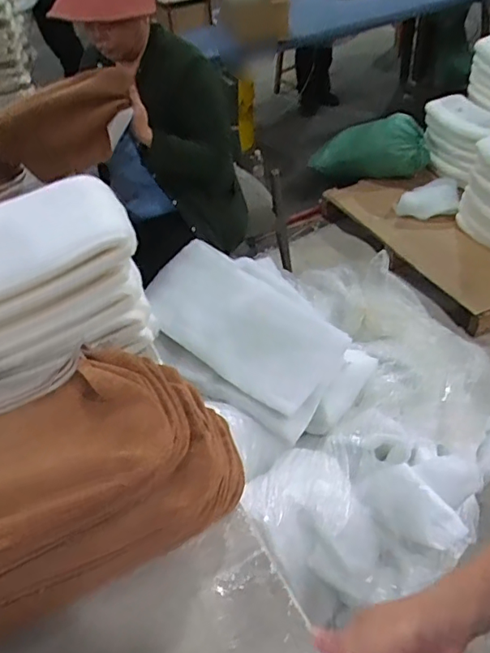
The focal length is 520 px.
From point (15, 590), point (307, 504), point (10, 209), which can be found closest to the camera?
point (15, 590)

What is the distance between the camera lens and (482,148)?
70.03 inches

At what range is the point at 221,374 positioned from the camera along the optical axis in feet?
4.257

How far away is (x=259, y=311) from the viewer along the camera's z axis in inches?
52.52

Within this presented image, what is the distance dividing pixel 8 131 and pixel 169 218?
0.458 meters

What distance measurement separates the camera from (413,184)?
229.5 centimetres

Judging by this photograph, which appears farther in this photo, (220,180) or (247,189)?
(247,189)

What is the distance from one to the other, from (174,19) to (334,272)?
1456 mm

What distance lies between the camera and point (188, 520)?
64.9 centimetres

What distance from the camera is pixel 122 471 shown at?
588 millimetres

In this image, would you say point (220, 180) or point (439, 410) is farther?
point (220, 180)

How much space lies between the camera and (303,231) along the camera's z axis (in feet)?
7.697

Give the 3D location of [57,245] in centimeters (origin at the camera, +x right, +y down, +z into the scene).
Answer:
(-26.7, -11.5, 74.3)

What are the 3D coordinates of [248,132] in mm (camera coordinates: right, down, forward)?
(19, -1001, 2697)

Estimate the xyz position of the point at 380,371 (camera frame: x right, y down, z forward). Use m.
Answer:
(0.358, 0.120, 1.375)

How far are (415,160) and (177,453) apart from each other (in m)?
1.973

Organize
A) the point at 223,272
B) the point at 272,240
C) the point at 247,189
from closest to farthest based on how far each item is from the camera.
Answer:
1. the point at 223,272
2. the point at 247,189
3. the point at 272,240

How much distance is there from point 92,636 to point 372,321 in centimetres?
120.1

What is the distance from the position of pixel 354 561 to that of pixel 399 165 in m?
1.778

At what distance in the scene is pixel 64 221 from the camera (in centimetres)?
72.7

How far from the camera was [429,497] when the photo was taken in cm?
108.5

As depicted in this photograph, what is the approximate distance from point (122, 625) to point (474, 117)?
218.6 cm
